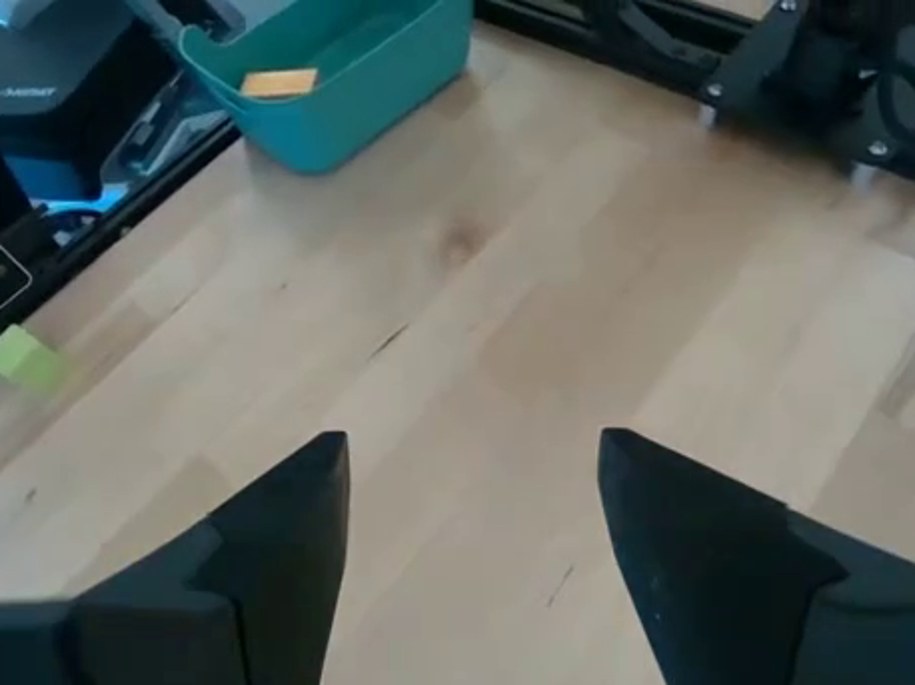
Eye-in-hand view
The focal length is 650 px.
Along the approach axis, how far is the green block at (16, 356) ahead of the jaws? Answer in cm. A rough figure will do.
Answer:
around 28 cm
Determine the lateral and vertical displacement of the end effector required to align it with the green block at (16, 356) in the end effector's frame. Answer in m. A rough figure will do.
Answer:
0.26 m to the left, then 0.09 m down
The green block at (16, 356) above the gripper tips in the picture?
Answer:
yes
